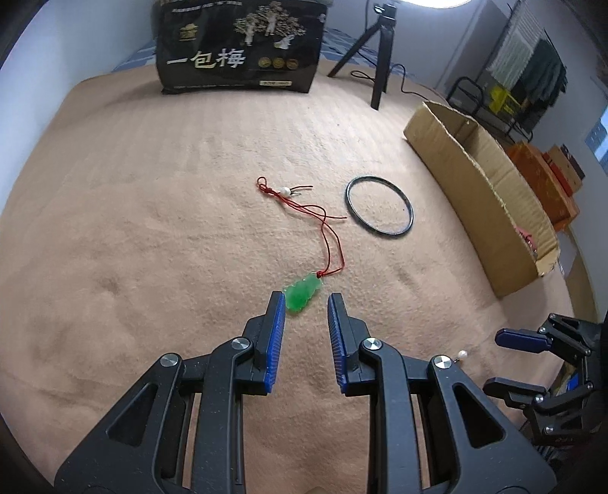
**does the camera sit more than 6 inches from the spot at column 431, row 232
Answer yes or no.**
yes

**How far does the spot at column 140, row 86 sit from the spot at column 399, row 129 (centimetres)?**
It's about 43.6 centimetres.

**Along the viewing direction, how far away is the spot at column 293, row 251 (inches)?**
It's about 6.5 inches away.

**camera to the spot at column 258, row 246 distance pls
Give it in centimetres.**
Estimated at 16.2 centimetres.

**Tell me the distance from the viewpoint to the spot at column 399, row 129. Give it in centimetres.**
Around 30.8 centimetres.

